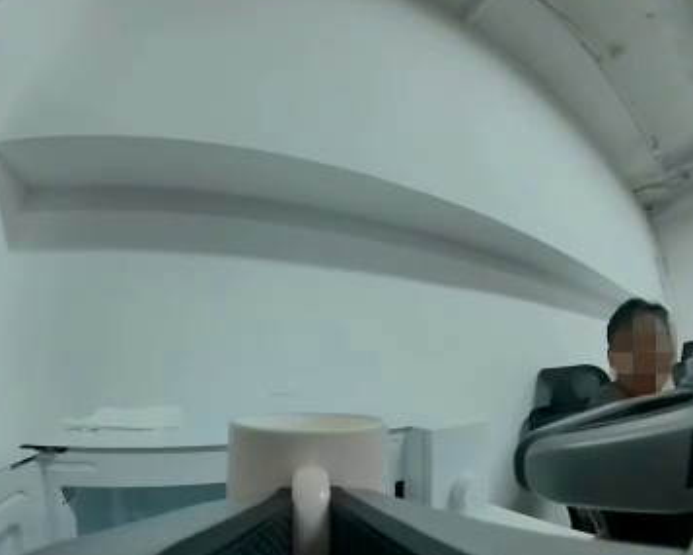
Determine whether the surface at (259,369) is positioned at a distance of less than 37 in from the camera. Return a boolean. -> true
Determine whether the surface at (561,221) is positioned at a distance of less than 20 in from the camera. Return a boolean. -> false
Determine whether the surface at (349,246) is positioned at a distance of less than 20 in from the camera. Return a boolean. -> false
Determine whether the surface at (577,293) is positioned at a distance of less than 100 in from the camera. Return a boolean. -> true
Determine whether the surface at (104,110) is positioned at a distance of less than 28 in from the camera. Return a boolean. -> true
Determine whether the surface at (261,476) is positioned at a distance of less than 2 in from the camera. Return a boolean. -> false
